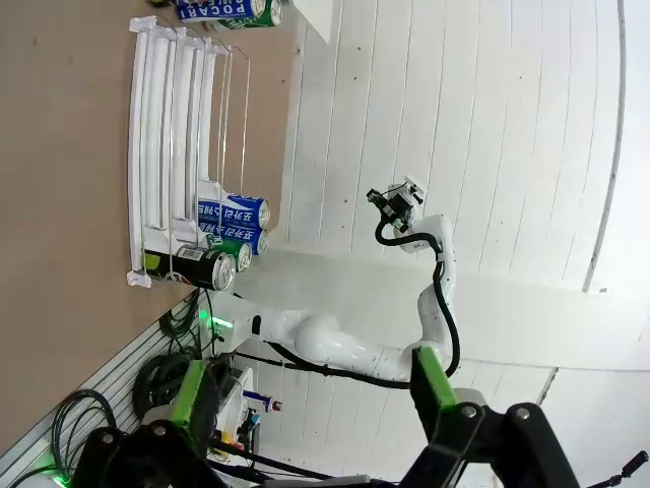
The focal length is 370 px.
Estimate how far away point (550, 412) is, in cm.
215.0
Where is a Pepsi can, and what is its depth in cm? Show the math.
Position in the image: (249, 212)
Opposite edges: (232, 224), (236, 194)
Apparent size = √((236 − 232)² + (224 − 194)²) = 30 px
True size ≈ 5.3 cm
Depth = focal length × true size / apparent size = 370 × 5.3 / 30 = 65.4 cm
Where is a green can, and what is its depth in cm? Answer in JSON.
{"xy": [240, 249], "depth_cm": 55.3}
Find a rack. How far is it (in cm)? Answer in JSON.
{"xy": [179, 63], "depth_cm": 49.9}
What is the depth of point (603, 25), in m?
1.40
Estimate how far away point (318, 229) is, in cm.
216.2
